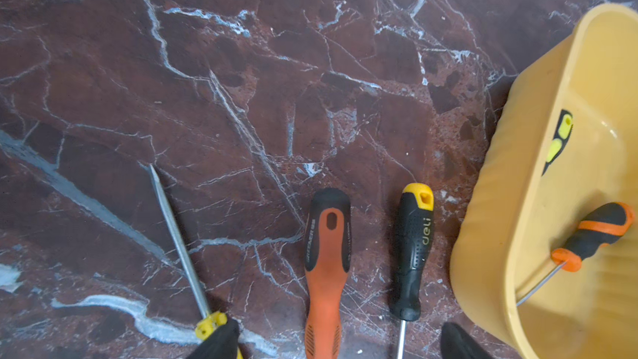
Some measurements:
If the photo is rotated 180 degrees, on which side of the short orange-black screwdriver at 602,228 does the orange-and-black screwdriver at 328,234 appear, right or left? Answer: right
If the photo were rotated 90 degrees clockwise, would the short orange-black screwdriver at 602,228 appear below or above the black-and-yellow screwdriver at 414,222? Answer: below
